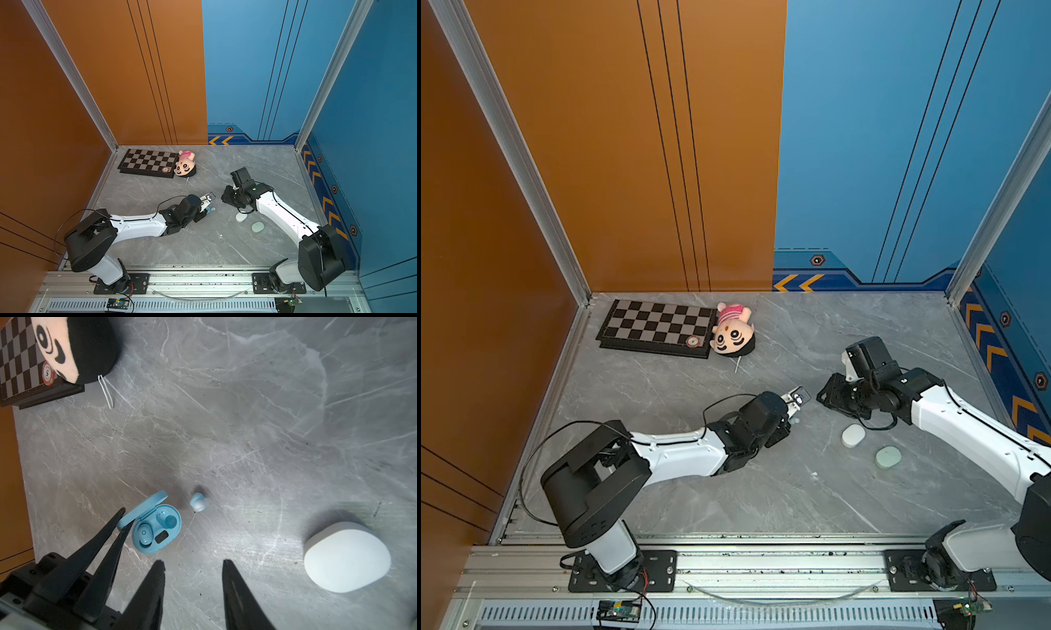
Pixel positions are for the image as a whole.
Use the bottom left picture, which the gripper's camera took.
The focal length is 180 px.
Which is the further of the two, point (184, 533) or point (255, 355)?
point (184, 533)

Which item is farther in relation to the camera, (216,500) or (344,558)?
(216,500)

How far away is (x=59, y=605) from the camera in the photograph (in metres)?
0.123

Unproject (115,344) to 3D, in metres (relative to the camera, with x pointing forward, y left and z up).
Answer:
(0.231, 0.132, 0.169)

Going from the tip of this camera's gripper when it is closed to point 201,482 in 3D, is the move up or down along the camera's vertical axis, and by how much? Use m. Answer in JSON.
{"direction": "up", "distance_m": 0.037}

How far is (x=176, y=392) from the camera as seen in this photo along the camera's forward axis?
227mm

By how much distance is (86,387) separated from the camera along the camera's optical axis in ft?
1.001

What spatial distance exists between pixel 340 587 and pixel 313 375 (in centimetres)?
17.2

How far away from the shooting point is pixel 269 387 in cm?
18.2

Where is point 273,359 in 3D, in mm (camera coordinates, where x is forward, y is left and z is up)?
(177, -64, 106)

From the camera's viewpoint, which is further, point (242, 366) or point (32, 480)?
point (32, 480)

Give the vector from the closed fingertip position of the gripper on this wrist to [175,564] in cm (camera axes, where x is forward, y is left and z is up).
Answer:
(16.5, 4.0, -7.9)

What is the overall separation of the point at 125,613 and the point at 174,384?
9.03 inches

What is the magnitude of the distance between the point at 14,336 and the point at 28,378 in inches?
4.22

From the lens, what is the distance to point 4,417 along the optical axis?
18.77 inches

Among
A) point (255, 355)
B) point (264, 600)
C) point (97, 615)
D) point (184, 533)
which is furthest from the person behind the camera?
point (184, 533)

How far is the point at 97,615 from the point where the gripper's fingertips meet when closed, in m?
0.100

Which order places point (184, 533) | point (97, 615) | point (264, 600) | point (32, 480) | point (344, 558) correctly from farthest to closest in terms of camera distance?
point (32, 480), point (184, 533), point (264, 600), point (344, 558), point (97, 615)

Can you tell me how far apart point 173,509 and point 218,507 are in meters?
0.056

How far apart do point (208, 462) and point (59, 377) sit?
0.294 meters

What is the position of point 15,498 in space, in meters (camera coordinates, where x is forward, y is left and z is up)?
(0.489, 0.595, -0.074)

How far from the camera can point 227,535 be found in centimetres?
21.9

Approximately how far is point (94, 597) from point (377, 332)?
11.62 inches

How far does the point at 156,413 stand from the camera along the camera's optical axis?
244 millimetres

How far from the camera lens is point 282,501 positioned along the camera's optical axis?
189 millimetres

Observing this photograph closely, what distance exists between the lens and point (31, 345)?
30.5 centimetres

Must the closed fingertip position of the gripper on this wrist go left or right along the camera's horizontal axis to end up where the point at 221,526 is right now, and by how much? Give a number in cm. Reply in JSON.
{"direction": "right", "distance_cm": 2.4}
